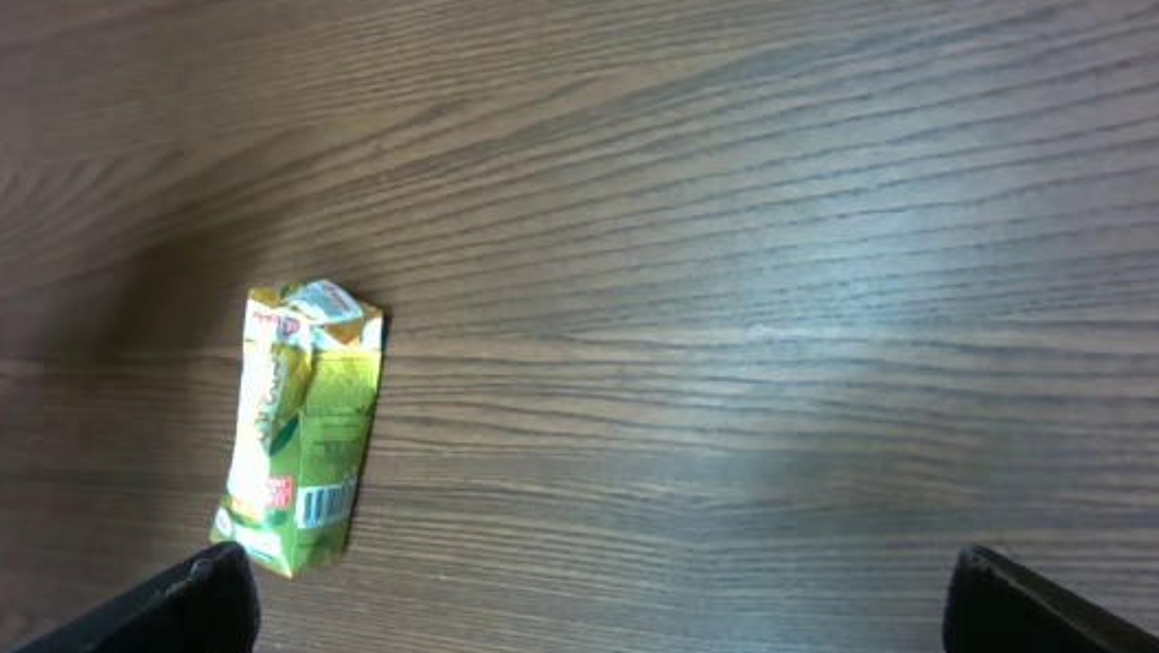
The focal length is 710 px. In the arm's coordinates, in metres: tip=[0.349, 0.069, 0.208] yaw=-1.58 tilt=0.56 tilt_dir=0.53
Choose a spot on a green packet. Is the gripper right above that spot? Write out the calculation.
Green packet: at (314, 334)
Where the gripper would land: (758, 425)
Offset right in the picture ~ -0.200 m
Offset up in the picture ~ 0.039 m
Picture right, in the arm's axes = (cos(yaw), sin(yaw)) = (cos(-1.58), sin(-1.58)) = (-0.009, -1.000)
Picture up, in the arm's axes = (-sin(yaw), cos(yaw)) = (1.000, -0.009)
Move = offset right * picture right + offset up * picture up = -0.200 * (-0.009, -1.000) + 0.039 * (1.000, -0.009) = (0.041, 0.200) m
Goal = tip + move = (0.349, 0.069) + (0.041, 0.200) = (0.390, 0.269) m
Length of the move = sqrt(0.041**2 + 0.200**2) = 0.204 m
Lined up (within 0.02 m)? 0.204 >= 0.02, so no
